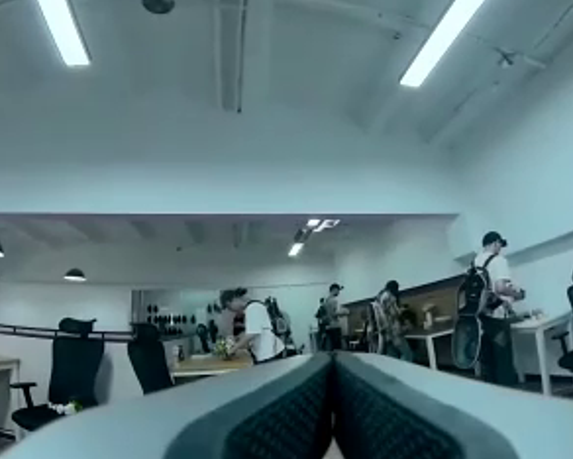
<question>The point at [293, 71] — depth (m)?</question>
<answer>2.836m.</answer>
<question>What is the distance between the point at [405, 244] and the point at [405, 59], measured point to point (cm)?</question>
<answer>324.1cm.</answer>
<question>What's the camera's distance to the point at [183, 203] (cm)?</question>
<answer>282.7cm.</answer>
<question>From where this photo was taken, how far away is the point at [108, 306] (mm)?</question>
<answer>4565mm.</answer>
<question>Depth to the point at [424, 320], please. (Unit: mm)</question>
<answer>4413mm.</answer>
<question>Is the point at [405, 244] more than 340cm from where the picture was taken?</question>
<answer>Yes.</answer>
